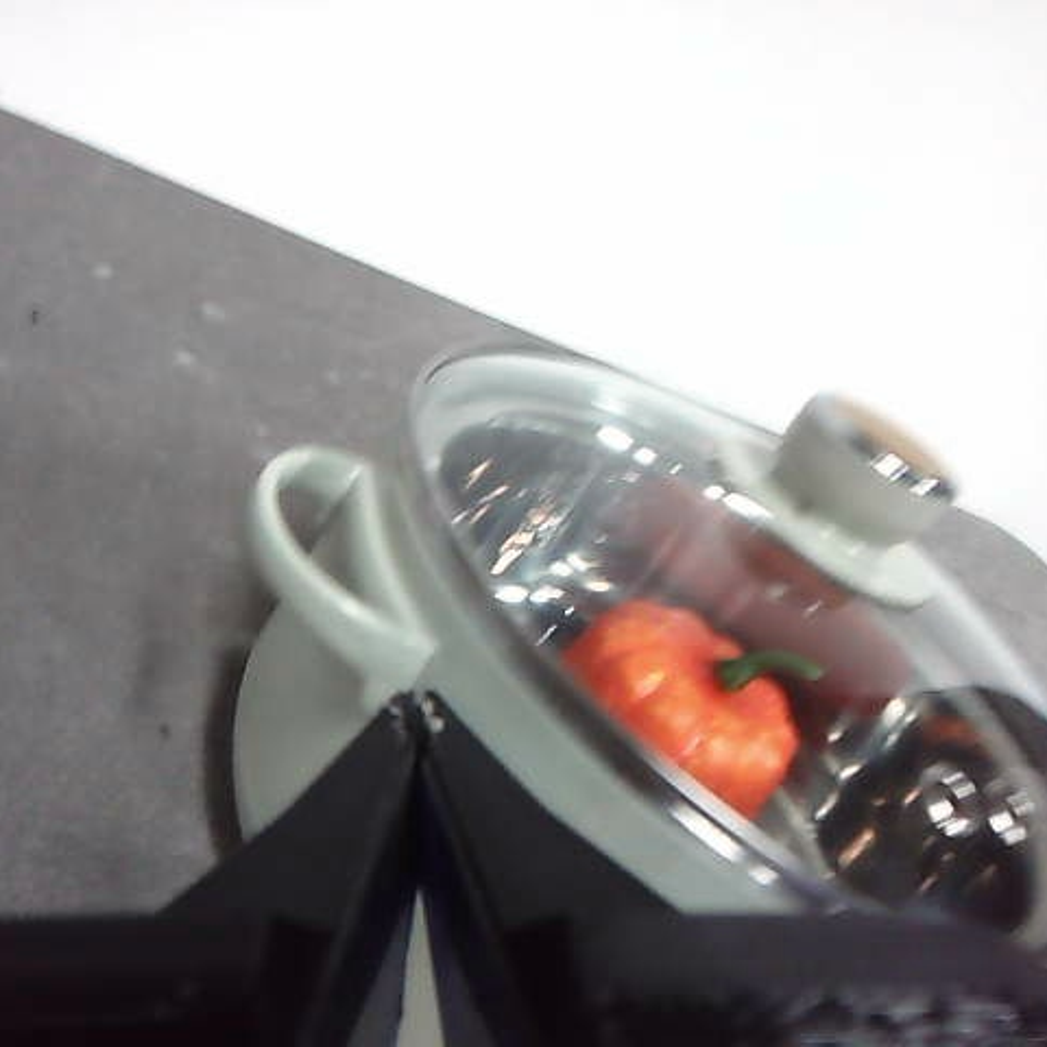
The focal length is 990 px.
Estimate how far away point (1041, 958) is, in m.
0.24
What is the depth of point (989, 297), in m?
0.91
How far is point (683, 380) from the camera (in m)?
0.94
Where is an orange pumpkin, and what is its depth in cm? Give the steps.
Location: (688, 699)
Opposite edges: (608, 612), (794, 756)
Size in pixels = √((794 − 608)² + (756 − 612)²) = 235 px
True size ≈ 7.4 cm
Distance from the camera = focal length × true size ÷ size in pixels = 990 × 7.4 ÷ 235 = 31.2 cm
